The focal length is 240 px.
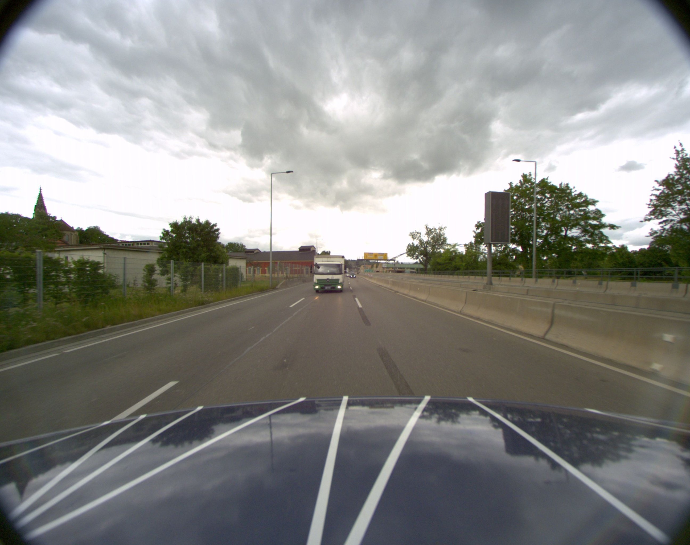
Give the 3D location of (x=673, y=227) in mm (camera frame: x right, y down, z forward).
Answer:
(22671, -3331, 16814)

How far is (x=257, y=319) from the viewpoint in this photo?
29.6 ft

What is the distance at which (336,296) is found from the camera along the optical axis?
17.0 meters

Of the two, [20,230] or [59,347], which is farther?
[20,230]

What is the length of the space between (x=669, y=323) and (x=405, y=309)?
714cm

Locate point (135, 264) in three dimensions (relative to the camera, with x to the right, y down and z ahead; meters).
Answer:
(-25.29, -1.22, 29.09)

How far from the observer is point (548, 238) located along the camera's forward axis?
27.3 metres

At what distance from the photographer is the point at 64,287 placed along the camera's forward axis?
26.8 ft

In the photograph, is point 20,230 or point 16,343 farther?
point 20,230

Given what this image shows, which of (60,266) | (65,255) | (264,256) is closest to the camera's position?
(60,266)

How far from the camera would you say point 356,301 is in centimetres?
1317

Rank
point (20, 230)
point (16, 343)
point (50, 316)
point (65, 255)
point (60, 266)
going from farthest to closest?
point (65, 255) → point (20, 230) → point (60, 266) → point (50, 316) → point (16, 343)

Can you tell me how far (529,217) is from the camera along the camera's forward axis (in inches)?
1069

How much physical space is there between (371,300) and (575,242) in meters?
24.3

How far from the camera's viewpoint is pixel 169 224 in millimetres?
25125

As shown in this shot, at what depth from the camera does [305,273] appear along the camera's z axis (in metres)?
41.7

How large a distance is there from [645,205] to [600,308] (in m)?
21.9

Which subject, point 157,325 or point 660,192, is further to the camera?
point 660,192

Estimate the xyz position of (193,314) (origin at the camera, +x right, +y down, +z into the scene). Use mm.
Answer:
(-6498, 1664, 10307)

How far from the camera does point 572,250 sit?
2764 cm

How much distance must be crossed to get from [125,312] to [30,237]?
641 inches

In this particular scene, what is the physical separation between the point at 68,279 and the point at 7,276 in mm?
1432

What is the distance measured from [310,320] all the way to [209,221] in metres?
23.8
